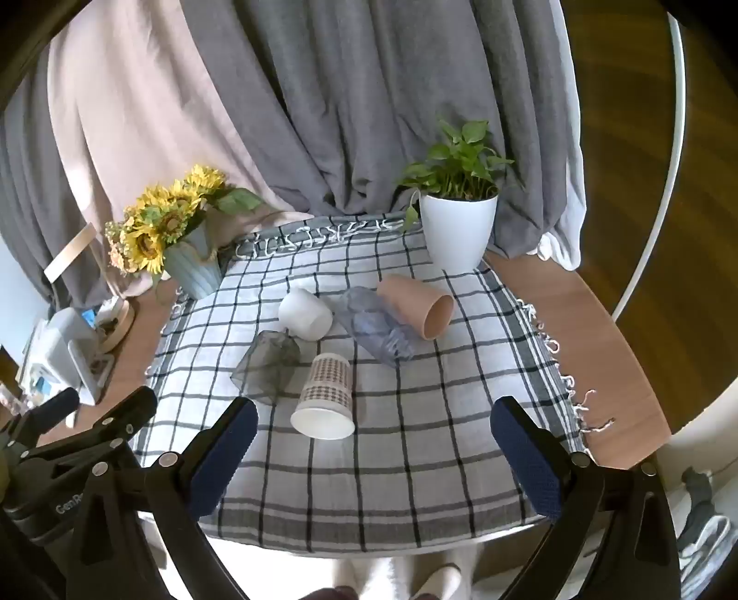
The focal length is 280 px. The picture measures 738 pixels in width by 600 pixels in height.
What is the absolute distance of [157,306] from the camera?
0.58m

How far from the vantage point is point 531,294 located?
45.6cm

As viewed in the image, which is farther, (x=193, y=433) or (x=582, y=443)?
(x=193, y=433)

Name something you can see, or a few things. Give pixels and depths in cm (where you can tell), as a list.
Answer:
- grey glass (267,364)
- white cup (305,314): 40.3 cm
- checked cloth (415,461): 29.4 cm
- plant (459,217): 41.5 cm

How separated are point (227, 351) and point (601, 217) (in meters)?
0.71

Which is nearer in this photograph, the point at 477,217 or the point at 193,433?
the point at 193,433

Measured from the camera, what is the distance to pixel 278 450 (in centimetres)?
31.8

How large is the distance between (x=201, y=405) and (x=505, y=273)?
22.94 inches

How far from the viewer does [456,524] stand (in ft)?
0.77

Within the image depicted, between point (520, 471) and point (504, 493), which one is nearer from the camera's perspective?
point (520, 471)

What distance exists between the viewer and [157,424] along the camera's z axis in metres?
0.34

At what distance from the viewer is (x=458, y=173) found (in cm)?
42.0

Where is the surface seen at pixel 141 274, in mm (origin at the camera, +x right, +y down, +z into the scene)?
(-697, -128, 640)

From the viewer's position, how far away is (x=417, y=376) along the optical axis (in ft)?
1.23

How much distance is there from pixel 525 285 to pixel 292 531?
533mm

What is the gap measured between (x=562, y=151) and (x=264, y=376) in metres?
0.63

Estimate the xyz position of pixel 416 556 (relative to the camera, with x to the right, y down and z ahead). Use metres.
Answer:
(0.047, 0.257, 0.222)

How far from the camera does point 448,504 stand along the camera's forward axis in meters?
0.25
